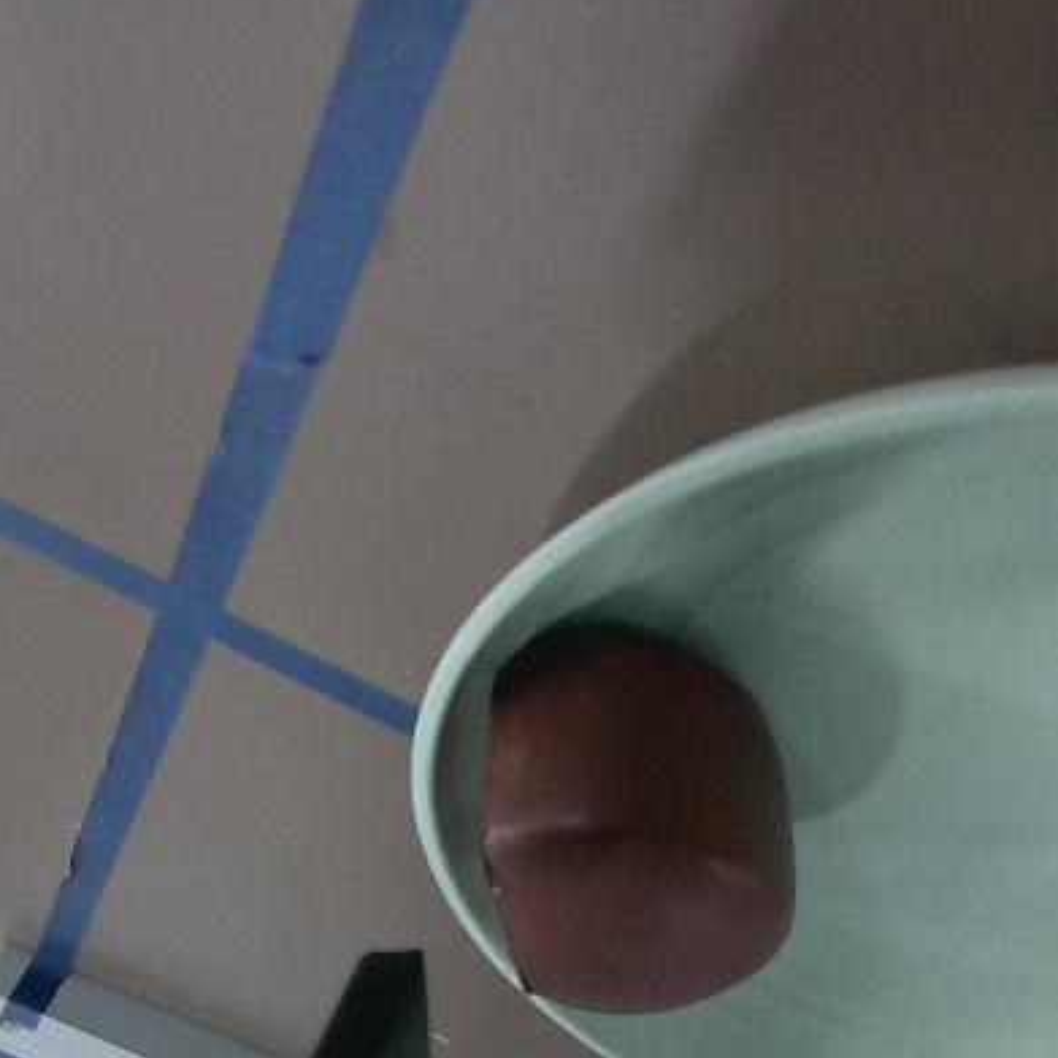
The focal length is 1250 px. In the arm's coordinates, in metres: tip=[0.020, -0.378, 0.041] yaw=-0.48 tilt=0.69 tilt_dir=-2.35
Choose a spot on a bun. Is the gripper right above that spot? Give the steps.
Bun: pixel (639, 823)
Going straight down, the gripper lands at: (761, 924)
Gap right in the picture ~ -0.016 m
Gap up in the picture ~ 0.021 m
Picture right, in the arm's axes = (cos(yaw), sin(yaw)) = (cos(-0.48), sin(-0.48)) = (0.887, -0.462)
Picture up, in the arm's axes = (-sin(yaw), cos(yaw)) = (0.462, 0.887)
Move = gap right * picture right + gap up * picture up = -0.016 * (0.887, -0.462) + 0.021 * (0.462, 0.887) = (-0.004, 0.026) m
Goal = tip + move = (0.020, -0.378) + (-0.004, 0.026) = (0.016, -0.352) m
Length of the move = sqrt((-0.004)**2 + 0.026**2) = 0.026 m
Lined up (within 0.02 m)? 0.026 >= 0.02, so no
